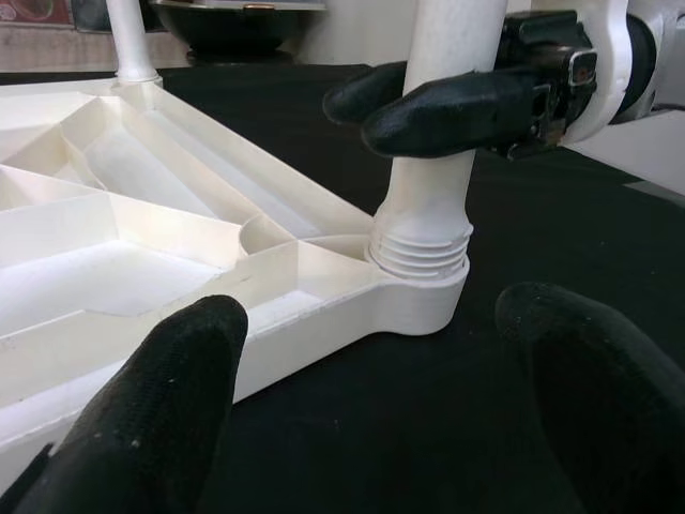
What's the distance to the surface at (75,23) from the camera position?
852mm
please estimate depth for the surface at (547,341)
83mm
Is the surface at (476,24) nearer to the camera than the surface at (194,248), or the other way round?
the surface at (476,24)
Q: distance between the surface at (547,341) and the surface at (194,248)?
247mm
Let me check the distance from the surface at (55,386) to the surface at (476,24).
236mm
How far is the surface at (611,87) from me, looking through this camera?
187mm
